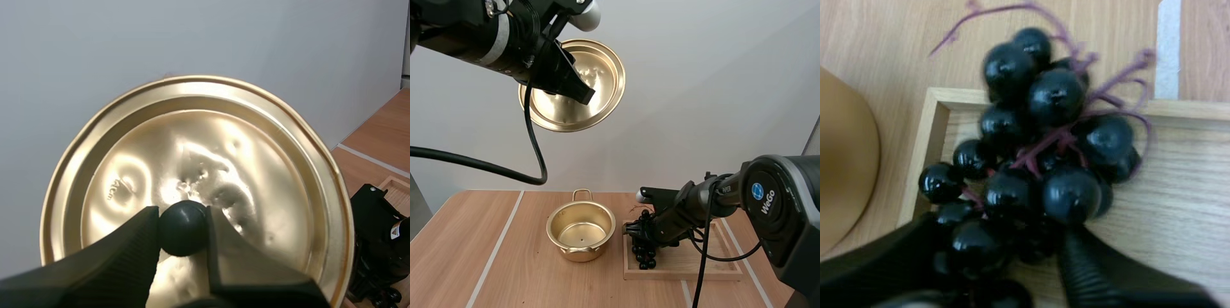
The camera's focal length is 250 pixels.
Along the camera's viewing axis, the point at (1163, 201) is 11.6 centimeters out.
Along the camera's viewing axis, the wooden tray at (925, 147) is 13.3 centimeters out.
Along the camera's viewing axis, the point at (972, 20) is 16.6 centimeters out.
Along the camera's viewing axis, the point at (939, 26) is 17.1 centimeters out.
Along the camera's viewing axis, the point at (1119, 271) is 6.3 centimeters out.
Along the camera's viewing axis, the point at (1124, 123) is 9.2 centimeters out.
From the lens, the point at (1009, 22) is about 16.0 centimeters away.
